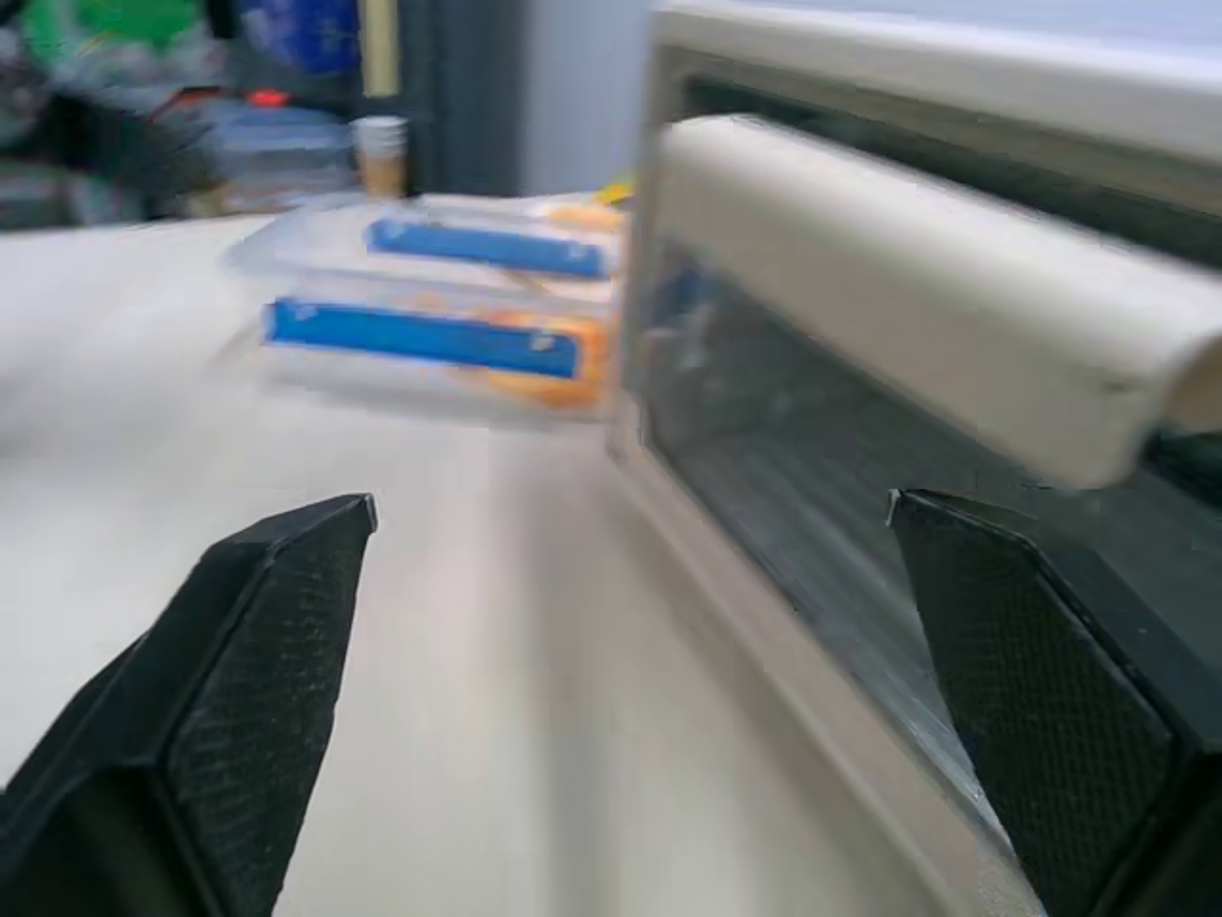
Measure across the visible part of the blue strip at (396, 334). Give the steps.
True span ≈ 14.9 cm
Endpoints: (268, 319), (579, 356)
Span in pixels = √((579 − 268)² + (356 − 319)²) = 313 px
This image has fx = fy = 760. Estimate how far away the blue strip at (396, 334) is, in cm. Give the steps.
Distance = focal length × true span / span in pixels = 760 × 14.9 / 313 = 36.2 cm
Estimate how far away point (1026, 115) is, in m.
0.141
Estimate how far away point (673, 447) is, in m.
0.303
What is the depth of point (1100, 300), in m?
0.106
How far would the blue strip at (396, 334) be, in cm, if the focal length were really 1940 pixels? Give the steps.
Distance = focal length × true span / span in pixels = 1940 × 14.9 / 313 = 92.4 cm
